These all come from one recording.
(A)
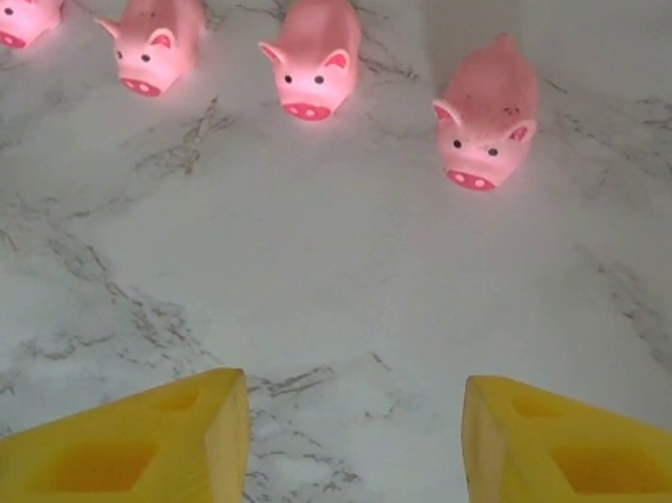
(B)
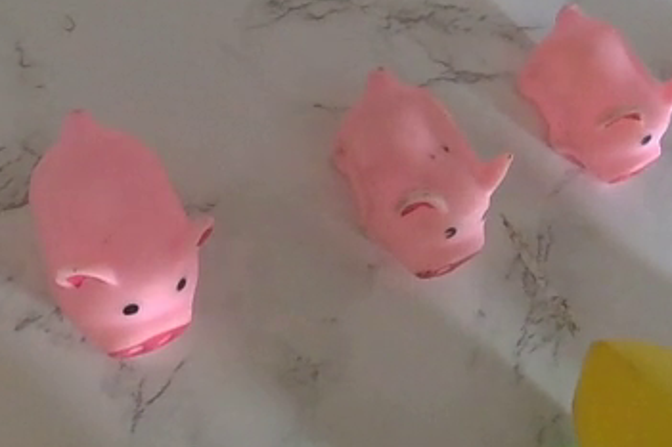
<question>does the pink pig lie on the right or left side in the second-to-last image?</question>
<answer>right</answer>
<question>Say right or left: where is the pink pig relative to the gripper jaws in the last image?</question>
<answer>left</answer>
